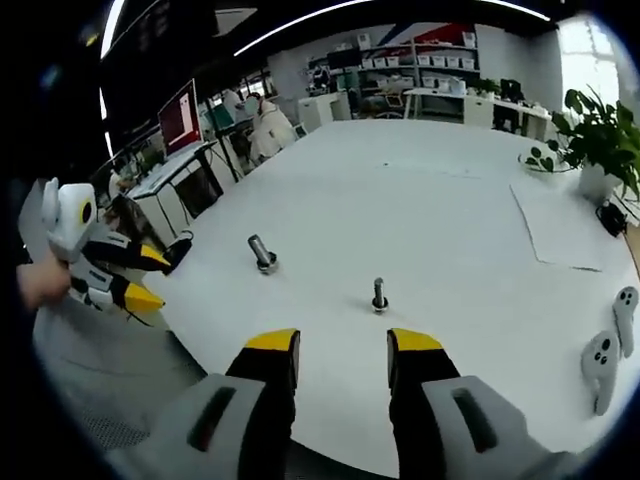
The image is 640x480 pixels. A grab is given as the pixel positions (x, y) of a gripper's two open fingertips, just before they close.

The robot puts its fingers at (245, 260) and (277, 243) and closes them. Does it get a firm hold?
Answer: Yes

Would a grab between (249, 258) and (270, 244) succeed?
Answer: Yes

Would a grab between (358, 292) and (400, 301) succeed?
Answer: Yes

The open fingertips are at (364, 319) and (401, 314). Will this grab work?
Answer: No

